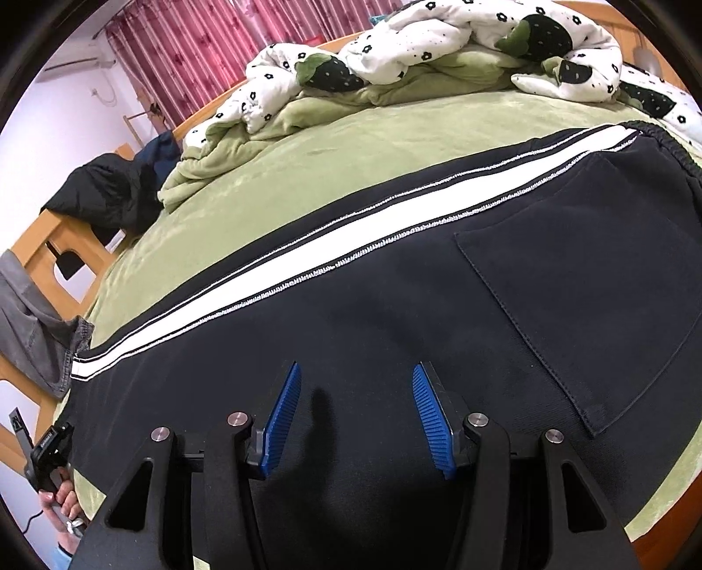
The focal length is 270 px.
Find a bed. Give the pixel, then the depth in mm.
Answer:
[334, 145], 436 mm

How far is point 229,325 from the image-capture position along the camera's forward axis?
7.96 inches

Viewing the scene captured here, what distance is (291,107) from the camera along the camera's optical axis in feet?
1.902

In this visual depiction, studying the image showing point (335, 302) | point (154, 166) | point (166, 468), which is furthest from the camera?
point (154, 166)

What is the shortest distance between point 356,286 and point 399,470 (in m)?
0.115

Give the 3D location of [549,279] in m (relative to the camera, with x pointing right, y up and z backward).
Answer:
(0.108, 0.011, -0.123)

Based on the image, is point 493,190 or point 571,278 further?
point 493,190

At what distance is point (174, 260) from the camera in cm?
39.9

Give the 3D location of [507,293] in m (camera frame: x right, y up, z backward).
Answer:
(0.082, 0.003, -0.130)

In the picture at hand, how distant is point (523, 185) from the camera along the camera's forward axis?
0.172 meters

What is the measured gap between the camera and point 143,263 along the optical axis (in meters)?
0.516

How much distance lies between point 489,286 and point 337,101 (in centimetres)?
68.3

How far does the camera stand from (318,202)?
302mm

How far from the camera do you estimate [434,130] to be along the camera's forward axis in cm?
34.6

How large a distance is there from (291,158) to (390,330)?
47.4 centimetres

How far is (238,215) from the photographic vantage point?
1.260 ft

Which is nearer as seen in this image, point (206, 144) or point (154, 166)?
point (206, 144)

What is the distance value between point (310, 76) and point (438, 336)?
0.724 m

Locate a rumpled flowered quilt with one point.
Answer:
[395,48]
